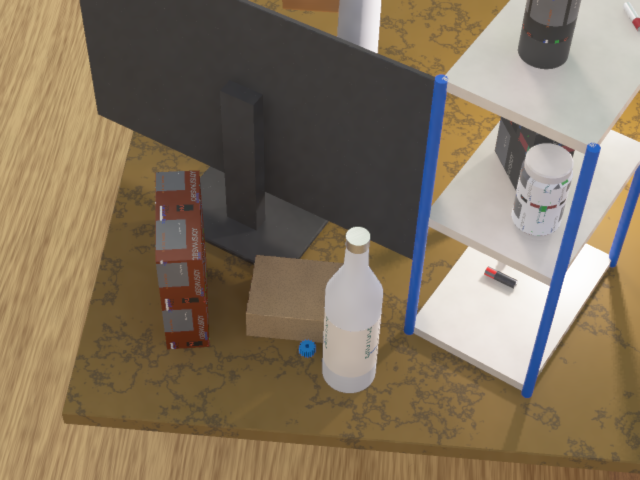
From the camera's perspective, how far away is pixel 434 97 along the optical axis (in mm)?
1474

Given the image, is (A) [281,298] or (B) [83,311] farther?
(B) [83,311]

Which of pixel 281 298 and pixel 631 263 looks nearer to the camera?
pixel 281 298

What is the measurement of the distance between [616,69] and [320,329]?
0.58 meters

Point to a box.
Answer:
(288,298)

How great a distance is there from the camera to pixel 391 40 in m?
2.25

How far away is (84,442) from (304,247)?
1075 millimetres

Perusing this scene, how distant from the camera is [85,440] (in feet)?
9.12

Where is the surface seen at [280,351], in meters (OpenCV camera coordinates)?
(-0.057, 0.161, 1.818)

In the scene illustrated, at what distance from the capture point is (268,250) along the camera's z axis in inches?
75.72

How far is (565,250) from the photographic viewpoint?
1.52 m

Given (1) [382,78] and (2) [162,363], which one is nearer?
(1) [382,78]

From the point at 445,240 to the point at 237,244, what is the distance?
0.32m

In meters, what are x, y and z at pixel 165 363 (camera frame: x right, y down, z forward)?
(-0.221, 0.176, 1.801)

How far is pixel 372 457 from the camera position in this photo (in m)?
2.77

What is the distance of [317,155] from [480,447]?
46.5 cm

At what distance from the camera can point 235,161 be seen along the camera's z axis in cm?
185.2

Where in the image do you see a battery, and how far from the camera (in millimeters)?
[500, 277], 1876 millimeters

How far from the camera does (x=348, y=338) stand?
1673mm
